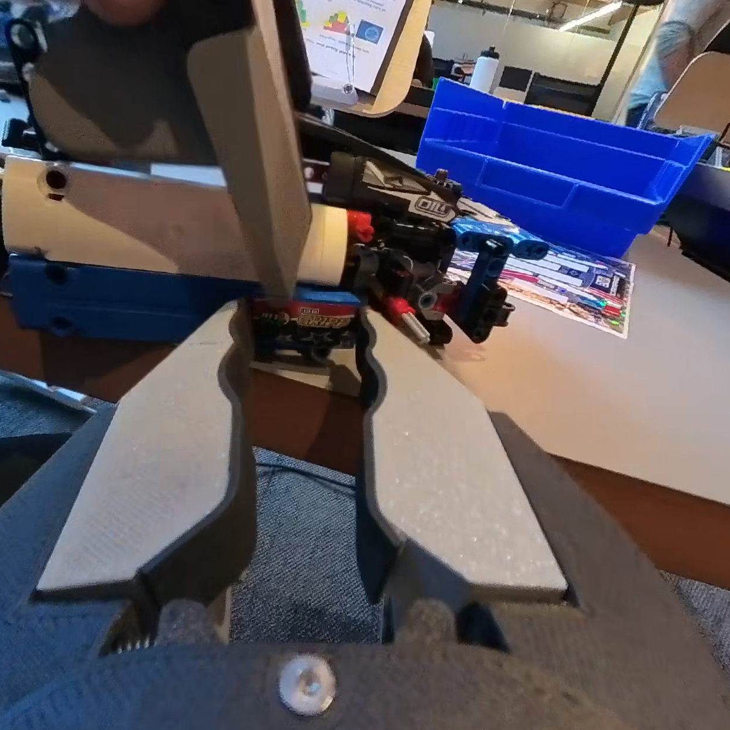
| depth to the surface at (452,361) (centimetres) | 19.0 |
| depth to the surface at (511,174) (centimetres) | 42.3 |
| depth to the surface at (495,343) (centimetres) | 21.7 |
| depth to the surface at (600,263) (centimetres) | 40.5 |
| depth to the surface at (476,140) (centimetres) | 59.0 |
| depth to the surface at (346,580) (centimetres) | 86.7 |
